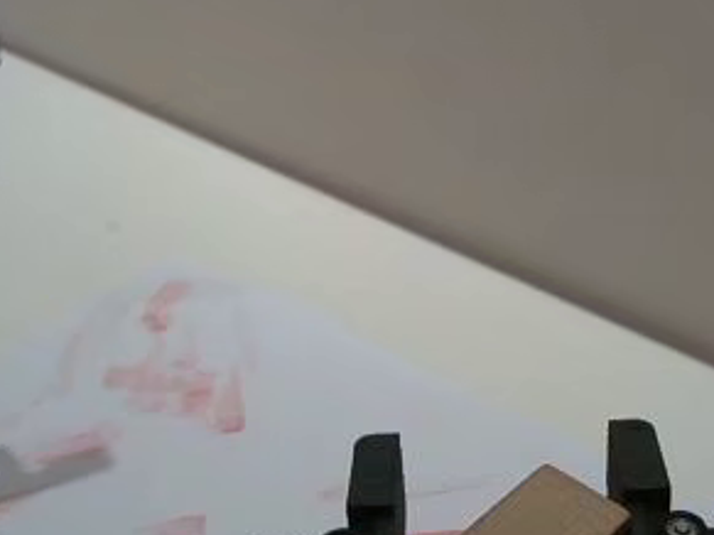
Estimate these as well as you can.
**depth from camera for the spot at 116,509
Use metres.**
0.333m.

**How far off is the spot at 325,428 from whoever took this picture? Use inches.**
14.2in.

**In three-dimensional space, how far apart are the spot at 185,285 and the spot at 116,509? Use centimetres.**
12.2cm.

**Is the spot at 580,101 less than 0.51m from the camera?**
Yes.

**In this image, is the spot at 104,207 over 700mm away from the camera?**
No.

